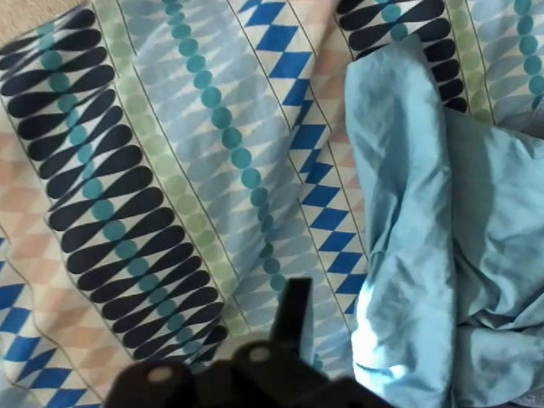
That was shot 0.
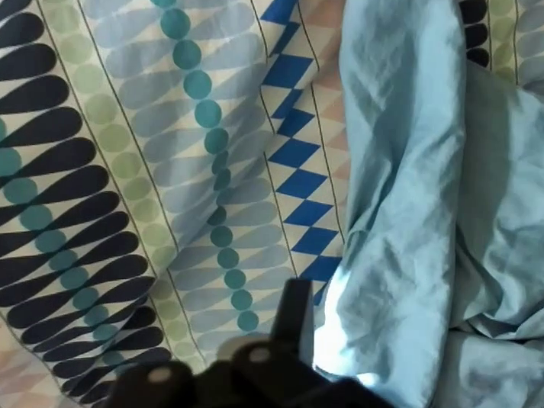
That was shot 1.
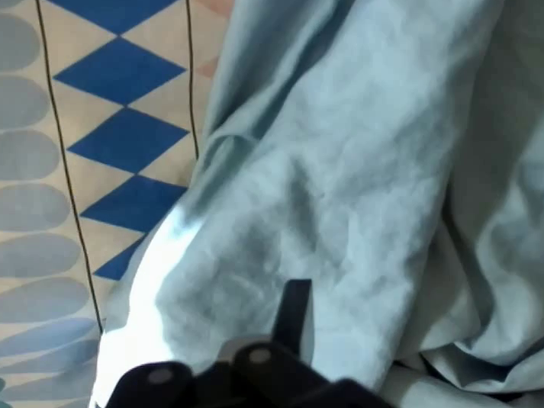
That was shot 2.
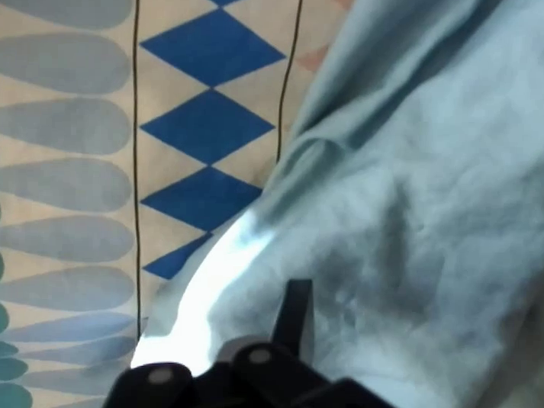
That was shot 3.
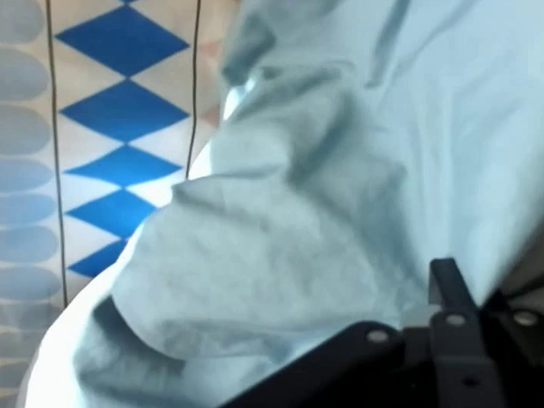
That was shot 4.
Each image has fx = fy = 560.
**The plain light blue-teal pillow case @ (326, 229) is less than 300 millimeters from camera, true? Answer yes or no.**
Yes

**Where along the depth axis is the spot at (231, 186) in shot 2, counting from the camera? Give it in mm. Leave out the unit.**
196

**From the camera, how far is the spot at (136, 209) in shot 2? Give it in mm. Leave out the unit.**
227

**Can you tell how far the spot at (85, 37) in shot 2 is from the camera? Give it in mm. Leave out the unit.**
203

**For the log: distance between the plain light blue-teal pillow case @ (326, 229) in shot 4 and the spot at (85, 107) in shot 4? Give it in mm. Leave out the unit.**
97

